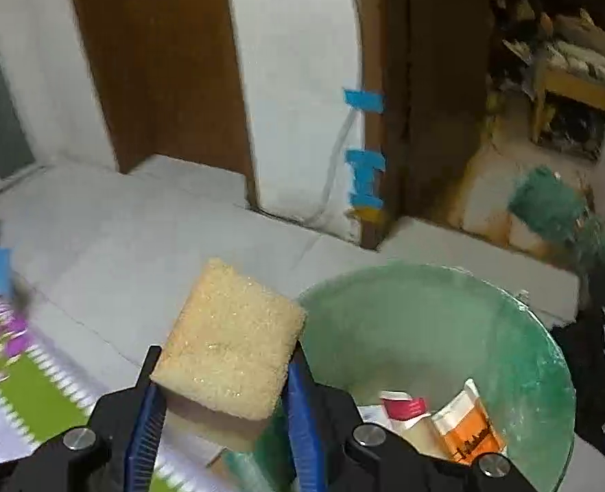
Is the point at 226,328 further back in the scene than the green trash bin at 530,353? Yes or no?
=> No.
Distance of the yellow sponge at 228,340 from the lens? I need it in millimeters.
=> Approximately 107 millimeters.
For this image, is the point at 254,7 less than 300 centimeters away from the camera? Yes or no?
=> Yes.
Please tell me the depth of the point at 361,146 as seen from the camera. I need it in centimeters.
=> Approximately 125.4 centimeters.
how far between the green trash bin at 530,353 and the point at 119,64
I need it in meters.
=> Approximately 2.028 meters.
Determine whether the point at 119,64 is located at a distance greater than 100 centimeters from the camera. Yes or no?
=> Yes.
